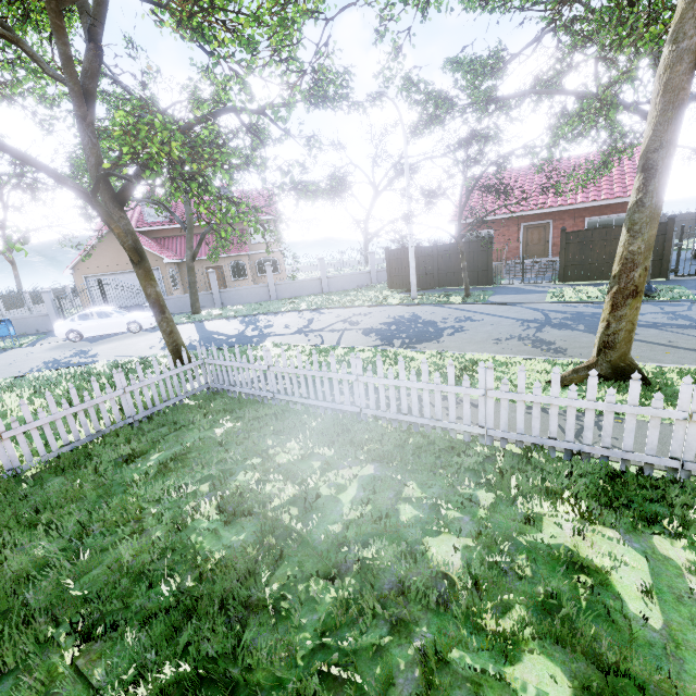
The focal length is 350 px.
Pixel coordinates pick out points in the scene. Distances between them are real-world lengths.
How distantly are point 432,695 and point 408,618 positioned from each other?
0.43 metres

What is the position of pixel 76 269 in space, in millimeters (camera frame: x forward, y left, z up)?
(24734, 19285, 5604)

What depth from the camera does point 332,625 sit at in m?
2.66

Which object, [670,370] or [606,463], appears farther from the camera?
[670,370]

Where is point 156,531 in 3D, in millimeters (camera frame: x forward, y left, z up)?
(3834, 2115, -2019)

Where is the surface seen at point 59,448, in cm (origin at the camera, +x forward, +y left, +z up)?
(600, 498, -173)

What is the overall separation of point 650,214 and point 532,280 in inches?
565

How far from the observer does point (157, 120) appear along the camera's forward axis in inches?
191

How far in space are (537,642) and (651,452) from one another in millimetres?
2698

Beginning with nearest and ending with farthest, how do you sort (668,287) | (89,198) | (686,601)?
(686,601), (89,198), (668,287)

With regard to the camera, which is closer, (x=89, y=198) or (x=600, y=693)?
(x=600, y=693)

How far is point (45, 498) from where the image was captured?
4.38 m

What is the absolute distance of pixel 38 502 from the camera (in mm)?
4387

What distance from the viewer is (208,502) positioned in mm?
4117

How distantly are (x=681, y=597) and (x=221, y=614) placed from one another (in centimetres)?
354

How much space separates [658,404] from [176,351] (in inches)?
419

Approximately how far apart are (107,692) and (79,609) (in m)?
1.17

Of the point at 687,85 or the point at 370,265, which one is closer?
the point at 687,85

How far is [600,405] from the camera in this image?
4.00m

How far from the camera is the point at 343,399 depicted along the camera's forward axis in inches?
271

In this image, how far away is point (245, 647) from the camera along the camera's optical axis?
8.00ft

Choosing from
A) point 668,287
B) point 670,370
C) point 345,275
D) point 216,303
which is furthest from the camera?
point 345,275

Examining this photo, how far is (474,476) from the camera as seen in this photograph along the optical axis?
4.21m
